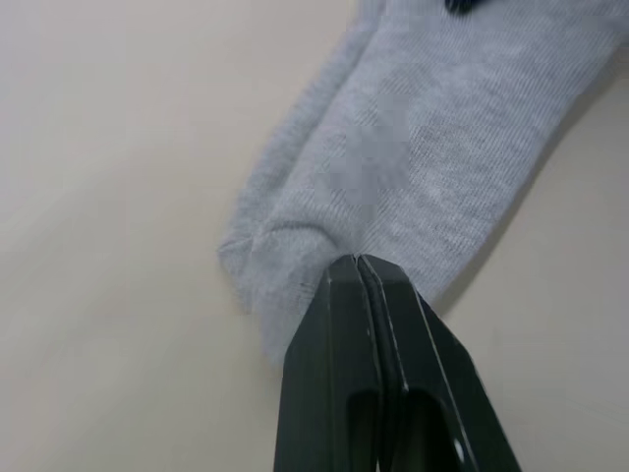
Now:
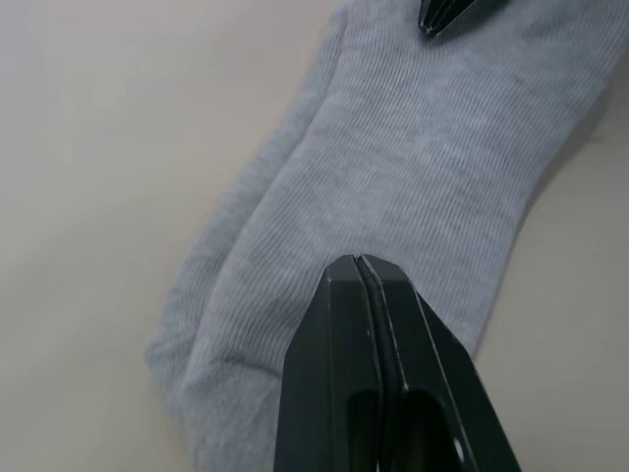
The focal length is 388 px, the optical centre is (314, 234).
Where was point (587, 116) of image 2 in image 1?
[618, 59]
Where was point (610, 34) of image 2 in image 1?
out of view
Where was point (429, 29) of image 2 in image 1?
out of view
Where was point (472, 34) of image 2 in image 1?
out of view
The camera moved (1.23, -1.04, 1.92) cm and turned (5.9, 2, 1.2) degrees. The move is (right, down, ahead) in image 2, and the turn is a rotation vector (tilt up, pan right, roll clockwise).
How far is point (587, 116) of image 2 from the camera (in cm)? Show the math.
In image 1: (618, 59)
Lens distortion: small
Without the rotation = (618, 59) rotated by (-5.9, -2, -1.2) degrees = (582, 103)
Parallax in y = 103 - 116 = -13 px
Pixels from centre = 103 - 234 = -131 px
Depth = (focal length * move down - pixels from centre * move ahead) / parallax = (388 * (-1.04) - (-131) * 1.92) / (-13) = (-403.52 - (-251.52)) / (-13) = -152 / (-13) = 11.7 cm
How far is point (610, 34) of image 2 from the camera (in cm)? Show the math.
In image 1: out of view, so can't triangulate
Estimated depth ~ 10.9 cm
